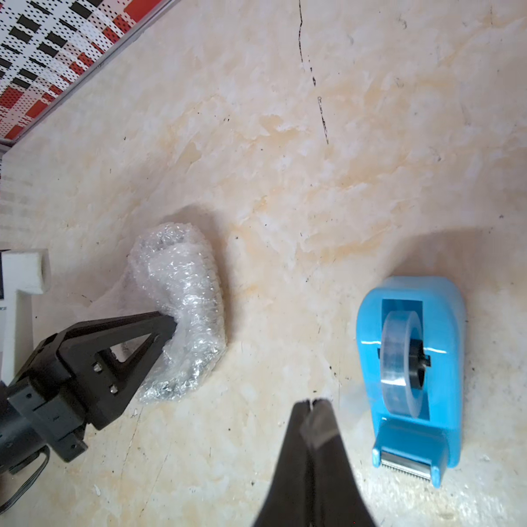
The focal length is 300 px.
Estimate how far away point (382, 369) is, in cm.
14.5
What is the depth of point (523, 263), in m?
0.174
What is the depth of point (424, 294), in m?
0.155
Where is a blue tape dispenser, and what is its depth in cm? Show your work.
Pixel: (409, 321)
Endpoints: (364, 380), (462, 383)
Size in the image = √((462 - 364)² + (383 - 380)²) = 98 px
Real size ≈ 5.1 cm
Depth = focal length × real size / size in the image = 300 × 5.1 / 98 = 15.6 cm
